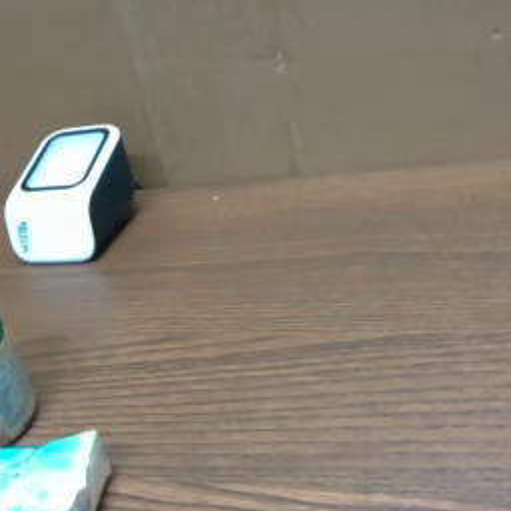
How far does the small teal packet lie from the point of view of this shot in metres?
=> 0.301 m.
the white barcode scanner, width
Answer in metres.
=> 0.117 m.
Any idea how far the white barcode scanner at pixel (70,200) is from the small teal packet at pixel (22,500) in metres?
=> 0.302 m.
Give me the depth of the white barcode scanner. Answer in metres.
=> 0.563 m.
